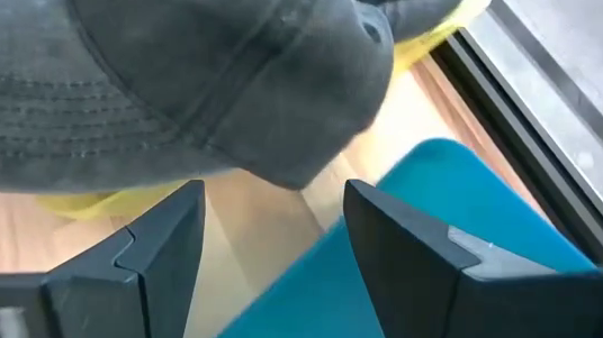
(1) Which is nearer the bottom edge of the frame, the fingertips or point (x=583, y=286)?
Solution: point (x=583, y=286)
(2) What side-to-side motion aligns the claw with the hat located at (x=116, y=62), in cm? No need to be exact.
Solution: 6 to the left
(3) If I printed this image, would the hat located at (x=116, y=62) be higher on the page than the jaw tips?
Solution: yes
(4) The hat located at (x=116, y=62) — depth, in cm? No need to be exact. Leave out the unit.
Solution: 13
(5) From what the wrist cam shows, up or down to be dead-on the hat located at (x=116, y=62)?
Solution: up
